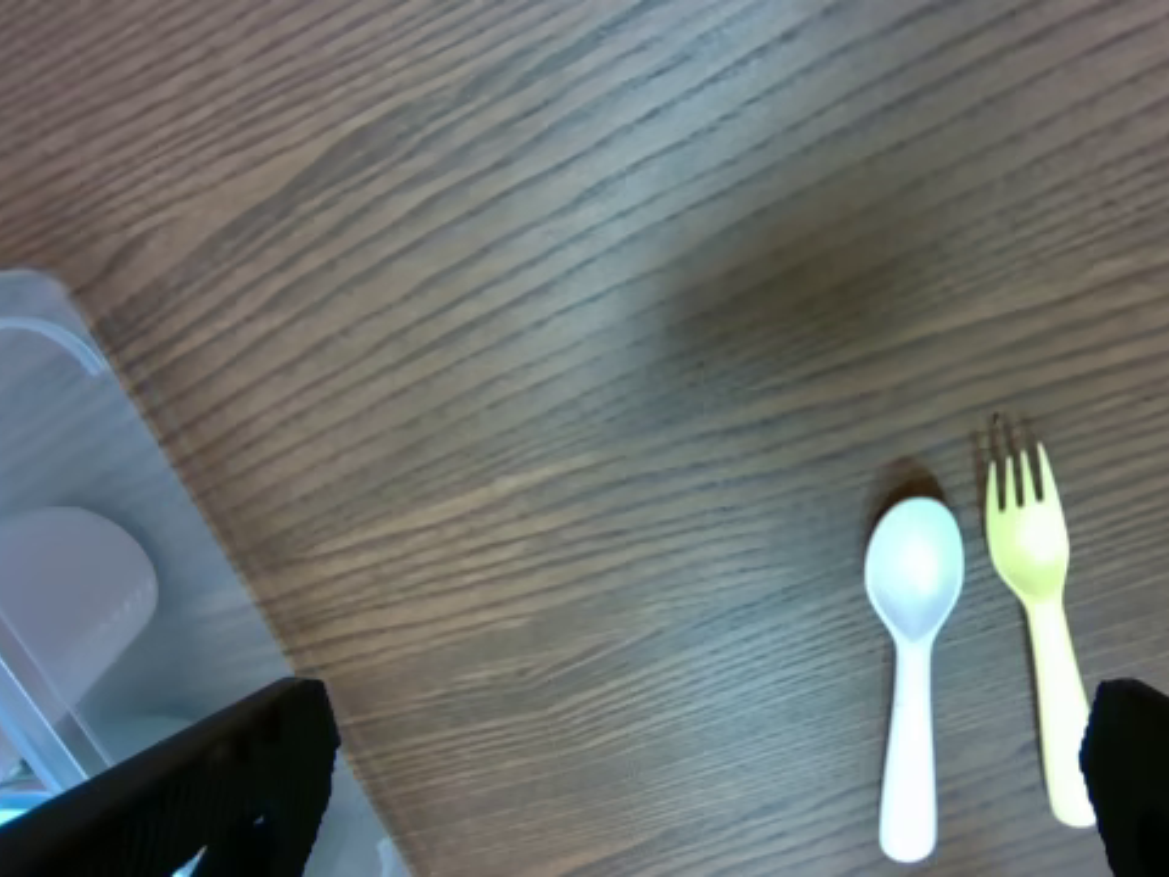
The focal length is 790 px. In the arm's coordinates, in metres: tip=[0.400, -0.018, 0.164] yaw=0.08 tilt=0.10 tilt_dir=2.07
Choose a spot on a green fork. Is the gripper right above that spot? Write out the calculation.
Green fork: at (1026, 524)
Where the gripper would land: (720, 368)
Gap right in the image ≈ 0.101 m
Gap up in the image ≈ -0.048 m
Image right, in the arm's axes = (cos(yaw), sin(yaw)) = (cos(0.08), sin(0.08)) = (0.997, 0.080)
Image up, in the arm's axes = (-sin(yaw), cos(yaw)) = (-0.080, 0.997)
Move = gap right × image right + gap up × image up = 0.101 × (0.997, 0.080) + (-0.048) × (-0.080, 0.997) = (0.105, -0.040) m
Target = tip + move = (0.400, -0.018) + (0.105, -0.040) = (0.505, -0.058) m
Length of the move = √(0.105² + (-0.040)²) = 0.112 m
Lined up (within 0.02 m)? 0.112 ≥ 0.02, so no
